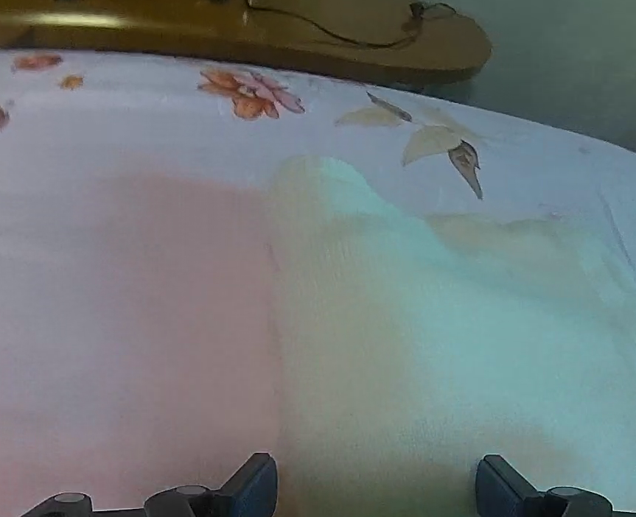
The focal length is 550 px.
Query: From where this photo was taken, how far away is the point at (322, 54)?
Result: approximately 66.1 cm
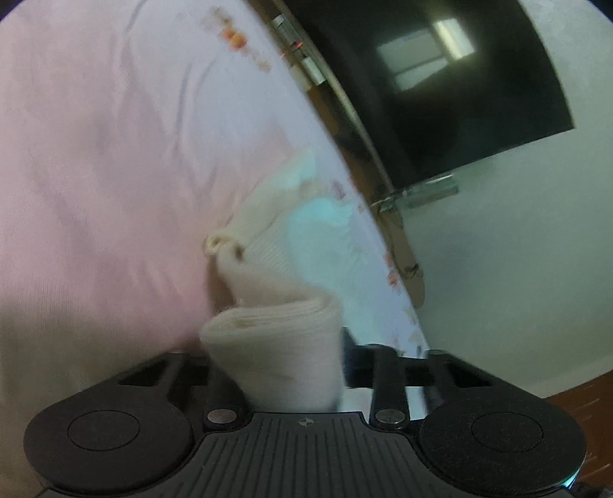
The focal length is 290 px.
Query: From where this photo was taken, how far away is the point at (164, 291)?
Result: approximately 10.0 cm
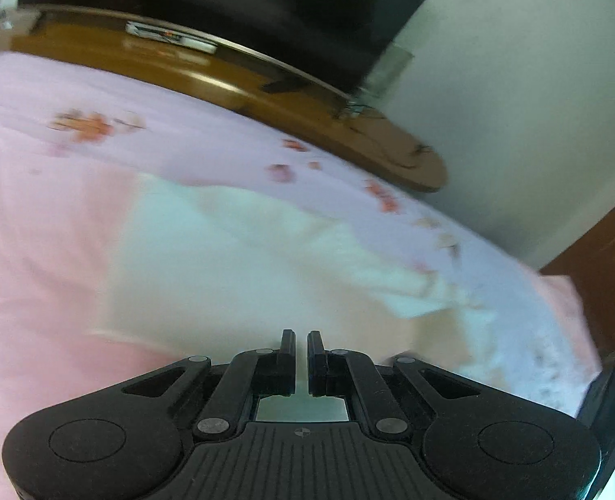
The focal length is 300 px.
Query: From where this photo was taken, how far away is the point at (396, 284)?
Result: approximately 31.3 cm
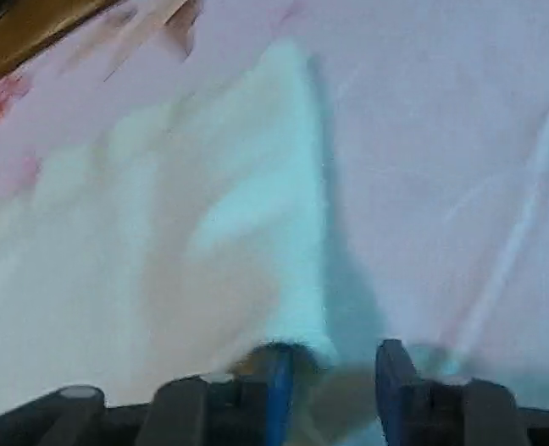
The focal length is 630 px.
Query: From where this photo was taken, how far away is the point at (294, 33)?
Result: approximately 29.3 cm
